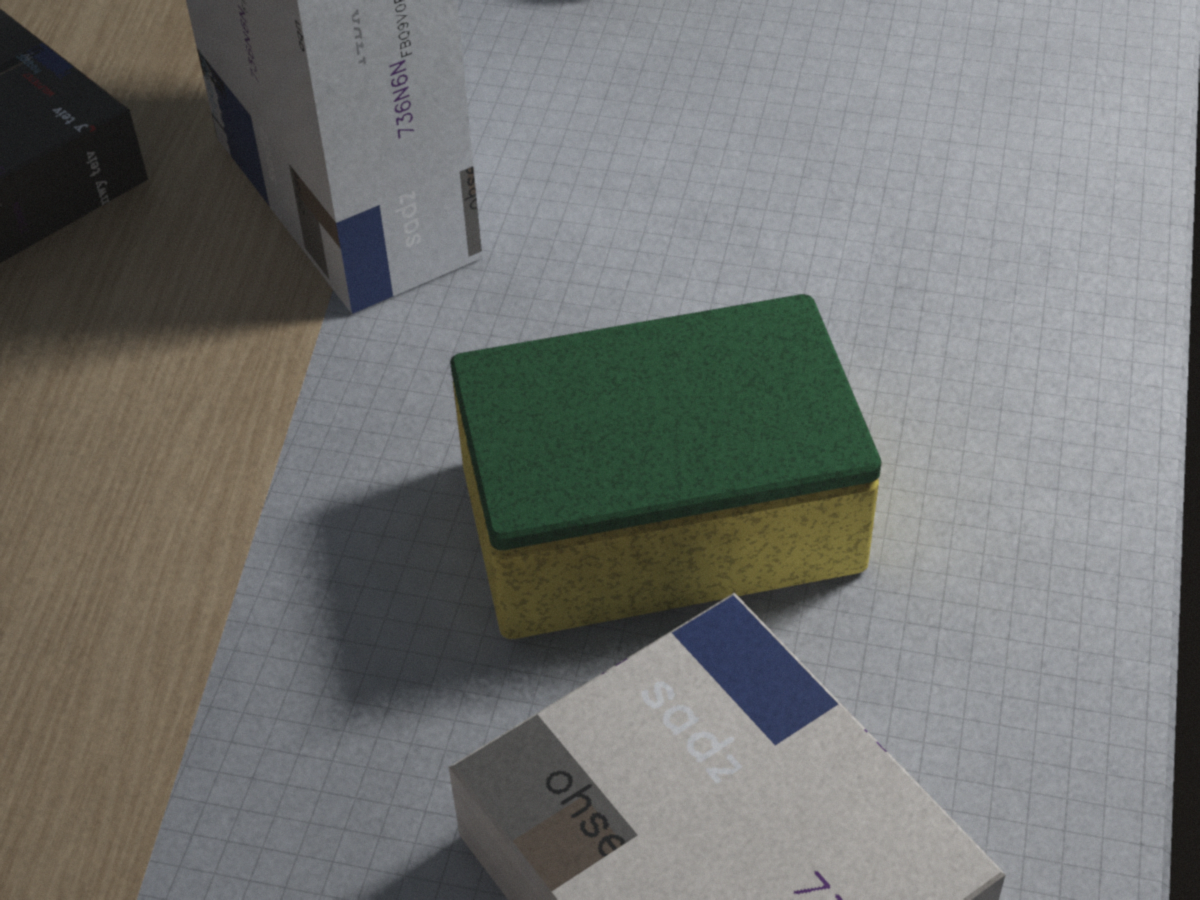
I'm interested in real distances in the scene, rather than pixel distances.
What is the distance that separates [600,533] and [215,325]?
152 mm

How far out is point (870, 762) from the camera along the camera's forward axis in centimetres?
39.2

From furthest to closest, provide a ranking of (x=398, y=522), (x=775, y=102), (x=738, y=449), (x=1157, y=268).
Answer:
(x=775, y=102)
(x=1157, y=268)
(x=398, y=522)
(x=738, y=449)

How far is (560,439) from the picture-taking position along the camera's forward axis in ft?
1.437

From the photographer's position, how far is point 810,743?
1.298 feet

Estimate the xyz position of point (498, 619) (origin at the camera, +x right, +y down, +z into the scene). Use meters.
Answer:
(-0.024, 0.040, 0.447)

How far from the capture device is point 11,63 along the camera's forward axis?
1.831 feet

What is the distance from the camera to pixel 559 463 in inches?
17.06

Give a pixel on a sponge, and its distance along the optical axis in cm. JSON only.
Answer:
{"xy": [664, 464], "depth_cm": 43.2}

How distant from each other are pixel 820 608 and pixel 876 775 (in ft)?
0.233

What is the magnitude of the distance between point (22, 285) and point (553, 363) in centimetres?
17.4

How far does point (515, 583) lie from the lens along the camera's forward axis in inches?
17.05

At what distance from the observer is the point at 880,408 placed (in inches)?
19.56

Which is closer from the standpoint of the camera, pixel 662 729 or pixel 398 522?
pixel 662 729

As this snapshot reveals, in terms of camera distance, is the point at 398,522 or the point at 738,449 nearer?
the point at 738,449

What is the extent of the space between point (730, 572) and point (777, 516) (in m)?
0.021

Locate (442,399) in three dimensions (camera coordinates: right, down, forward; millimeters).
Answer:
(-42, -13, 503)

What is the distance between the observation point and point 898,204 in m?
0.549
